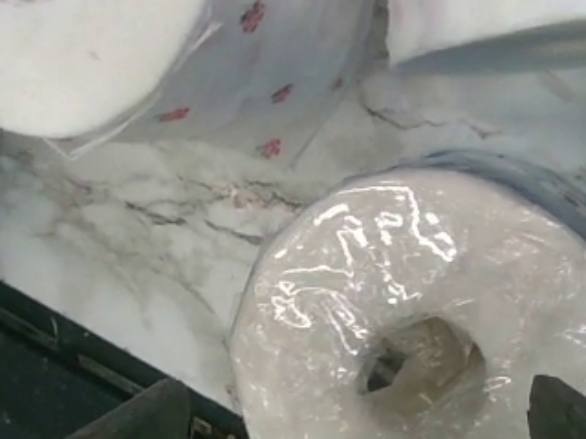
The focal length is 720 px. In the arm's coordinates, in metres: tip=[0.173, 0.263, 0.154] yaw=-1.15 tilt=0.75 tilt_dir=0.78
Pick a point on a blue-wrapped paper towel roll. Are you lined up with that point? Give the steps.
Blue-wrapped paper towel roll: pixel (451, 277)
Spot straight below the gripper: (409, 350)
Gap right in the picture ≈ 0.012 m
Gap up in the picture ≈ 0.021 m
Picture right, in the arm's axes = (cos(yaw), sin(yaw)) = (cos(-1.15), sin(-1.15)) = (0.408, -0.913)
Picture up, in the arm's axes = (-sin(yaw), cos(yaw)) = (0.913, 0.408)
Move = gap right × picture right + gap up × picture up = 0.012 × (0.408, -0.913) + 0.021 × (0.913, 0.408) = (0.024, -0.002) m
Target = tip + move = (0.173, 0.263) + (0.024, -0.002) = (0.197, 0.261) m
Distance to move = √(0.024² + (-0.002)²) = 0.024 m
Lined up (within 0.02 m)? 0.024 ≥ 0.02, so no
